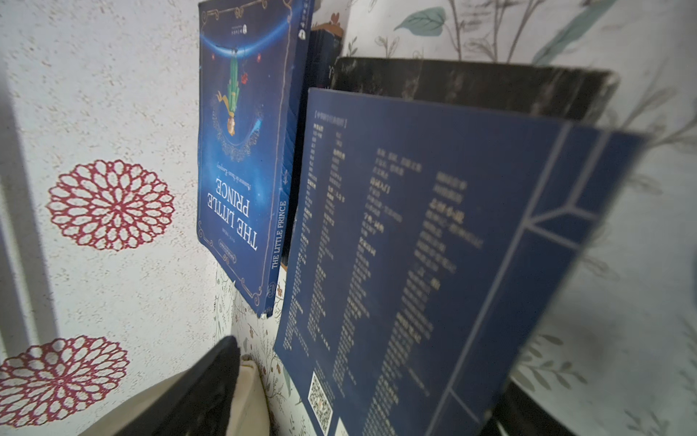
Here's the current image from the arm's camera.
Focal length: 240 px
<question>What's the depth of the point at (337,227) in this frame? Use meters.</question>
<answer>The point at (337,227) has a depth from the camera of 0.125 m.</answer>
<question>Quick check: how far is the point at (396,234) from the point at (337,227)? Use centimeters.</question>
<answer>The straight-line distance between the point at (396,234) and the point at (337,227) is 3.9 cm.</answer>
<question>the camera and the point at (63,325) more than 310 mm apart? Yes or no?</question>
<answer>yes</answer>
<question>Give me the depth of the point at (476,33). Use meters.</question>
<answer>The distance between the lens and the point at (476,33) is 0.117 m.</answer>
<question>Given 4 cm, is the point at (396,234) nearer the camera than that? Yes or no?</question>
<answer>no</answer>
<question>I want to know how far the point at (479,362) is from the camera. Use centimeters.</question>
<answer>The point at (479,362) appears at a camera distance of 6.8 cm.</answer>
